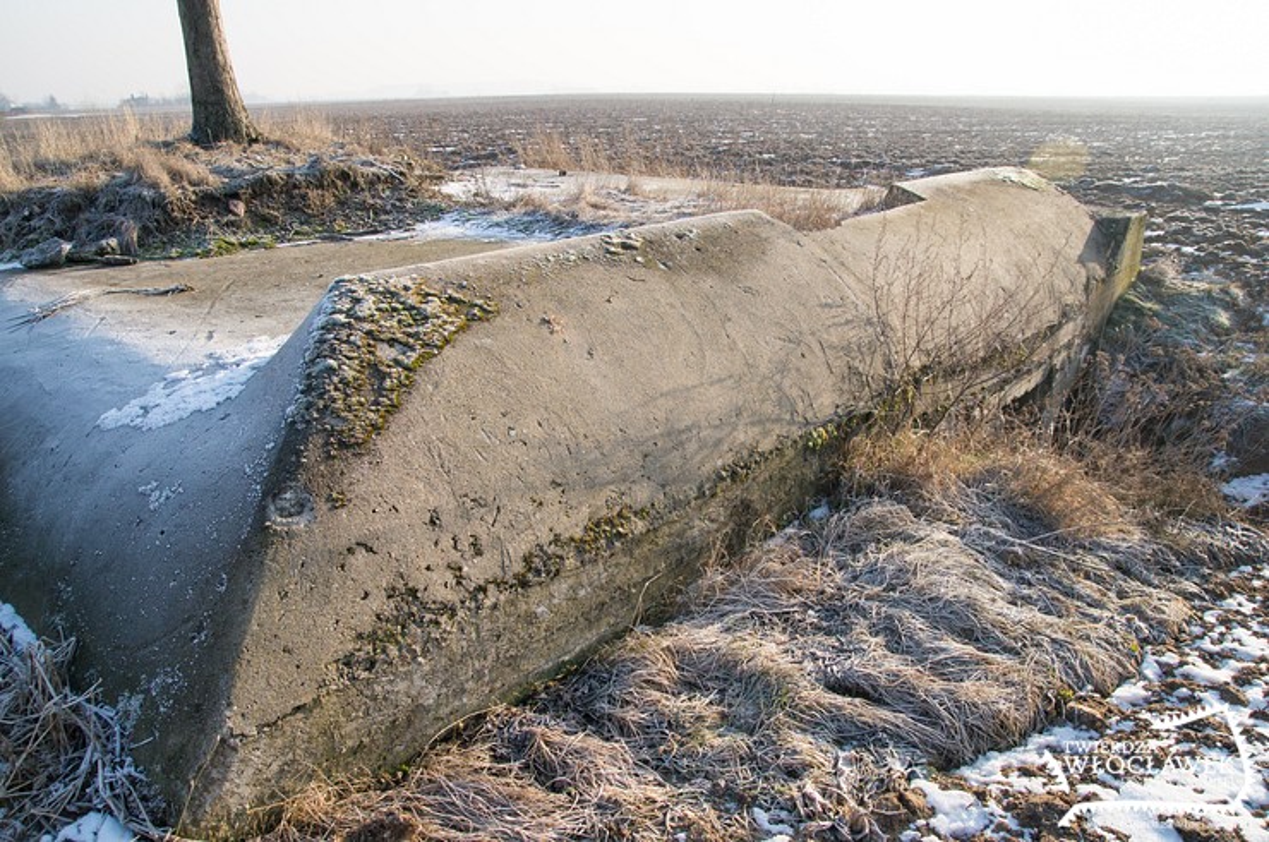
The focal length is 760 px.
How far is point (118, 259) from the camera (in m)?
6.059
